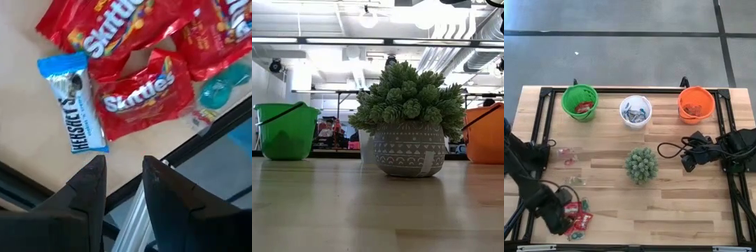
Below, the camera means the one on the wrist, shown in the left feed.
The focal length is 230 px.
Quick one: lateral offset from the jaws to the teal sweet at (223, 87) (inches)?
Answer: 3.3in to the right.
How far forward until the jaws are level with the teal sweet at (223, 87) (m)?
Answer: 0.086m or so.
